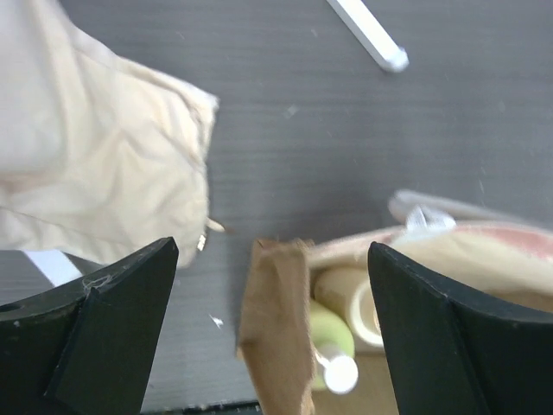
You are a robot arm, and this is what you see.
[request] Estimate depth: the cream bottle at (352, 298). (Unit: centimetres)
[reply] 33.3 centimetres or so.
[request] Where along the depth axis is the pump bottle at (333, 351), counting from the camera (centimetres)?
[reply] The camera is 29.1 centimetres from the pump bottle at (333, 351).
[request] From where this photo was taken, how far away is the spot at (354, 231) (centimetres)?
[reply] Approximately 46.4 centimetres.
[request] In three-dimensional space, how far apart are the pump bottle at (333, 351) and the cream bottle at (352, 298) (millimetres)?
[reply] About 60 millimetres.
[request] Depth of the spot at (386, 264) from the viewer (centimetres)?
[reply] Approximately 12.8 centimetres.
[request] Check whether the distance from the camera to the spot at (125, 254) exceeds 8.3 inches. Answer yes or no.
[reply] Yes
